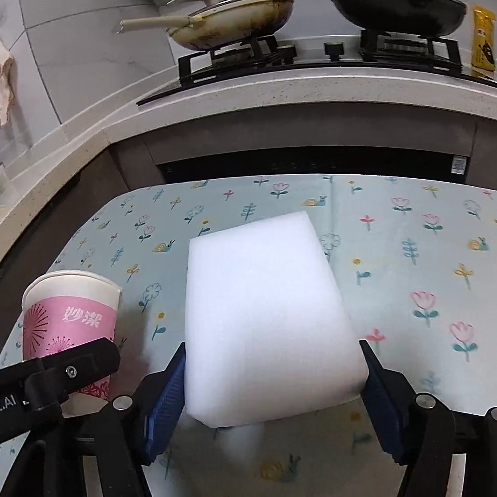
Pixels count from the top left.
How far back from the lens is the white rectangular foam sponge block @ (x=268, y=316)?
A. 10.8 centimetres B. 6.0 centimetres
A. 10.8 centimetres
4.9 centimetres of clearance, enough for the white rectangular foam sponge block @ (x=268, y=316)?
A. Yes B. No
B. No
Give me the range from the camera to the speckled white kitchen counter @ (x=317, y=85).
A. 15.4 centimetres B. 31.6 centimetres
B. 31.6 centimetres
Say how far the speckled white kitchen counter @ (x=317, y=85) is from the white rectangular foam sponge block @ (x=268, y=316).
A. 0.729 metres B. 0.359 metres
B. 0.359 metres
